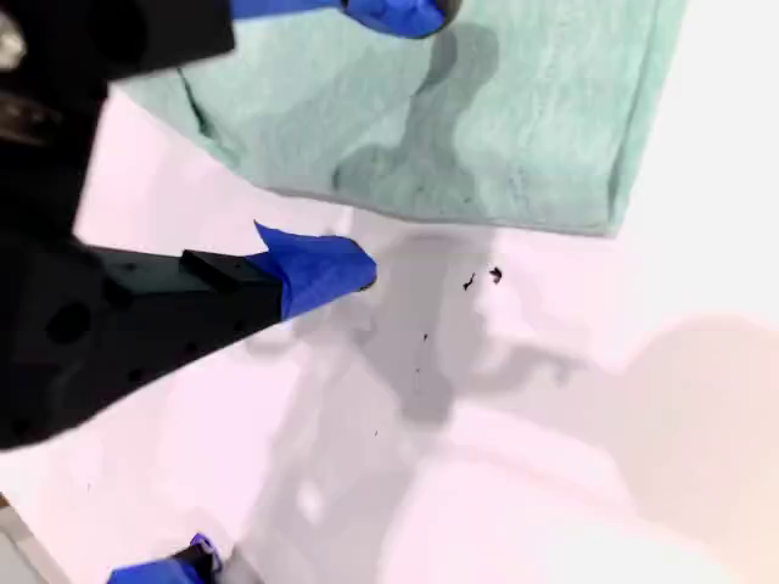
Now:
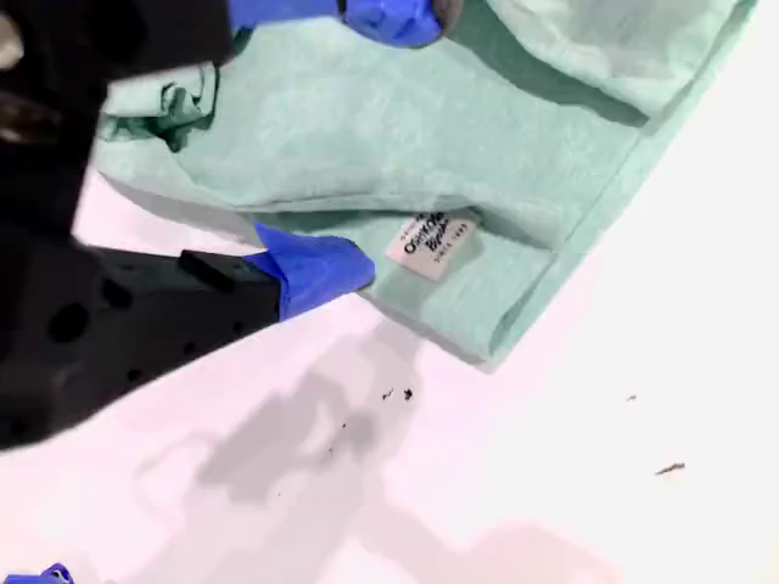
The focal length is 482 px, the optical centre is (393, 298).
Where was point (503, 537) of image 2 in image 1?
[711, 443]
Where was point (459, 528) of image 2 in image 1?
[633, 442]
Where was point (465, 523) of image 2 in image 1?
[641, 434]
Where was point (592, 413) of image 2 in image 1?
out of view
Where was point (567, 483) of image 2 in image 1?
out of view
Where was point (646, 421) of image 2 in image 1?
out of view
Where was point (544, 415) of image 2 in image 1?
[742, 238]
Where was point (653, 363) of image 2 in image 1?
out of view
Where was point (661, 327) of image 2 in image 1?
out of view
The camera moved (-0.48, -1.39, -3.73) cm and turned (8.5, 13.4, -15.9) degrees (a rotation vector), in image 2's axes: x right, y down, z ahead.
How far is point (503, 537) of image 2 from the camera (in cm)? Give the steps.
Match in image 1: (711, 443)
Lens distortion: small
Corrected for the turn = (711, 443) rotated by (-8.5, -13.4, 15.9) degrees = (528, 569)
Disparity in y = 569 - 537 = 32 px
Pixels from centre = 569 - 298 = 271 px
Depth = (focal length * move down - pixels from centre * move ahead) / disparity = (482 * (-1.39) - 271 * (-3.73)) / 32 = (-669.98 - (-1010.83)) / 32 = 340.85 / 32 = 10.7 cm
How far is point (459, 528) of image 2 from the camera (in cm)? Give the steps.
Match in image 1: (633, 442)
Lens distortion: small
Corrected for the turn = (633, 442) rotated by (-8.5, -13.4, 15.9) degrees = (460, 555)
Disparity in y = 555 - 528 = 27 px
Pixels from centre = 555 - 298 = 257 px
Depth = (focal length * move down - pixels from centre * move ahead) / disparity = (482 * (-1.39) - 257 * (-3.73)) / 27 = (-669.98 - (-958.61)) / 27 = 288.63 / 27 = 10.7 cm
